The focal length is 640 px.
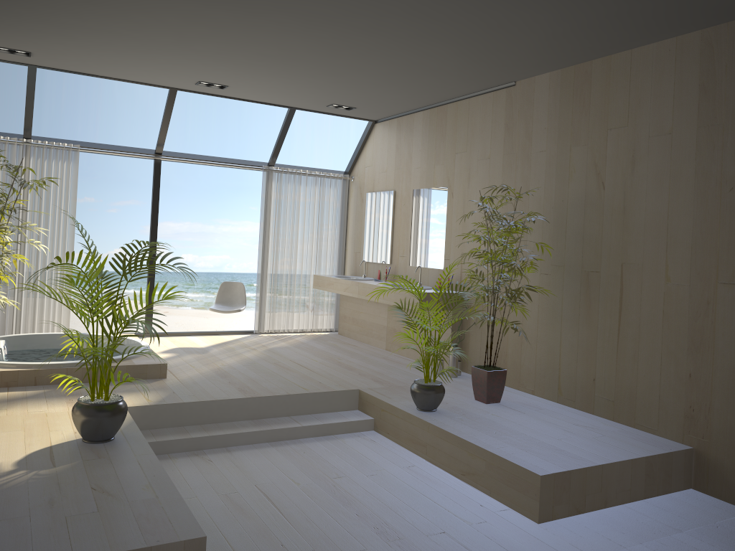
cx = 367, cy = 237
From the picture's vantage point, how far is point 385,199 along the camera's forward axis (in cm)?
766

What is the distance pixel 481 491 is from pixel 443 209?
11.0ft

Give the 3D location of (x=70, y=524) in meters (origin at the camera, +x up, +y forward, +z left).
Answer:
(-1.18, 2.60, 1.22)

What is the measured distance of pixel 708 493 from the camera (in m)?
4.03

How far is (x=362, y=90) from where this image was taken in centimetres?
644

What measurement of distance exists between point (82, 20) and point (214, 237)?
13272mm

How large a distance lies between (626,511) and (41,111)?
53.0 feet

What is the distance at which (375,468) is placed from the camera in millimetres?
4193

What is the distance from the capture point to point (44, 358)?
574cm

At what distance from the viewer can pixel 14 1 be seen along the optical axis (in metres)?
4.38

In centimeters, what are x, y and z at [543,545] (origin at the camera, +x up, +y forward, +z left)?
(-156, 321, -89)

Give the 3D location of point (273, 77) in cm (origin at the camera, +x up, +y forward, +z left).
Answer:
(154, 609, 90)

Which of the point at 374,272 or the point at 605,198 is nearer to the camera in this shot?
the point at 605,198

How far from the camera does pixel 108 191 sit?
657 inches

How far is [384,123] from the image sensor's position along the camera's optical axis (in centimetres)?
781

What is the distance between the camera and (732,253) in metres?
3.98

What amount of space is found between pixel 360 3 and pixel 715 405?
3.42 m

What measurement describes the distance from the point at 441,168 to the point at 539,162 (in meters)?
1.43

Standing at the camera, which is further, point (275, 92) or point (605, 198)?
point (275, 92)

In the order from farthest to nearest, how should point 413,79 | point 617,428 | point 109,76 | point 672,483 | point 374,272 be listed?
point 374,272
point 109,76
point 413,79
point 617,428
point 672,483

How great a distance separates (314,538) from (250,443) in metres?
1.48

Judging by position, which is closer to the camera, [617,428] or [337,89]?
[617,428]

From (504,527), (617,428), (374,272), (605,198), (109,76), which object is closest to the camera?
(504,527)
